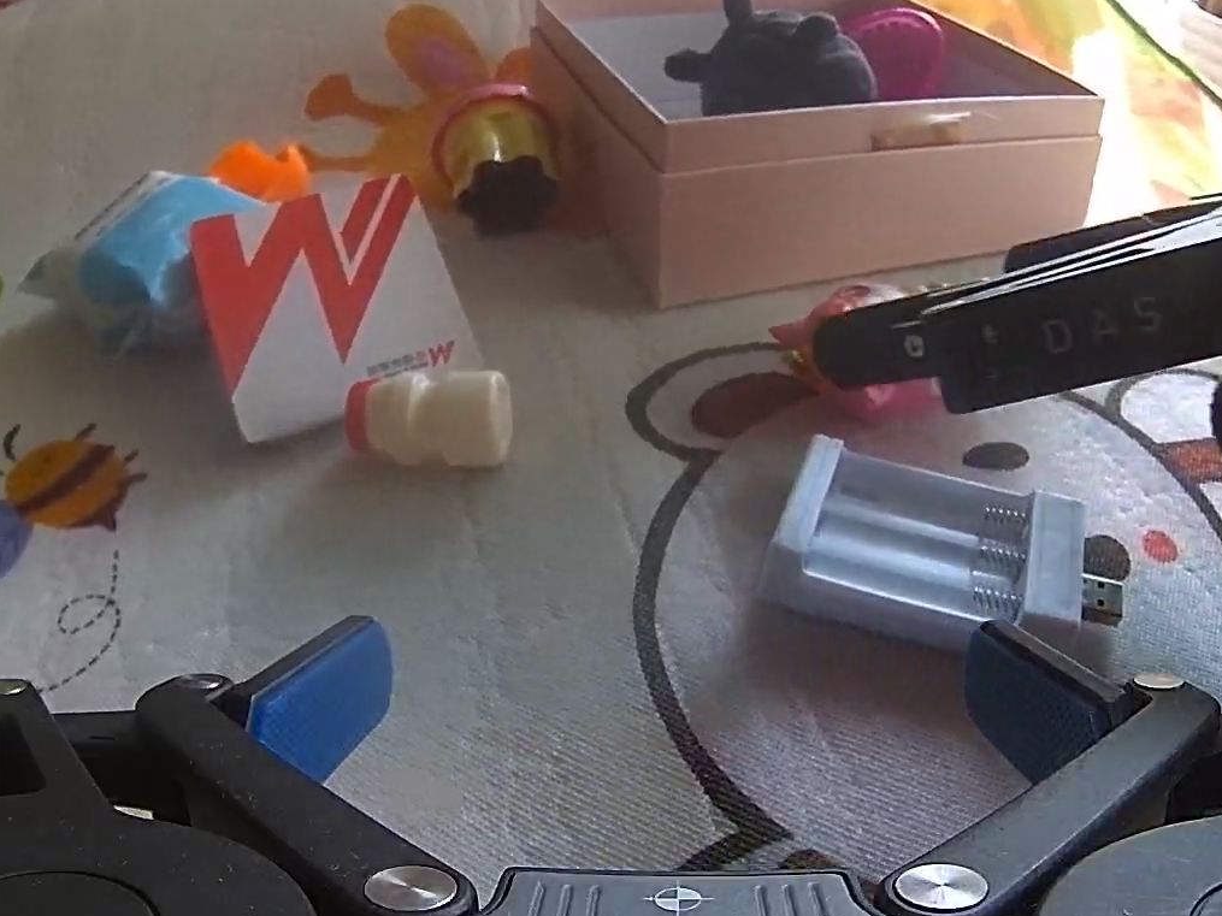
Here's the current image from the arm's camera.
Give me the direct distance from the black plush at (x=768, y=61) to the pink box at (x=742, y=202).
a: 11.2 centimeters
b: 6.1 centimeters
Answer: a
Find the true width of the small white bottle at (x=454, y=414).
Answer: 2.3 centimeters
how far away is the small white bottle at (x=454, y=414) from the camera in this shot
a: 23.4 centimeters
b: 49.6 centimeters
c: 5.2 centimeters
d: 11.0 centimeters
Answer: a
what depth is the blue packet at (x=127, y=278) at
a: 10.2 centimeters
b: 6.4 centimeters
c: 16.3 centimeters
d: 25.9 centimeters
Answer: d
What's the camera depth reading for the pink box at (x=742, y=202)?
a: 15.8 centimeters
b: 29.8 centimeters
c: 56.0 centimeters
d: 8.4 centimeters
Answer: b
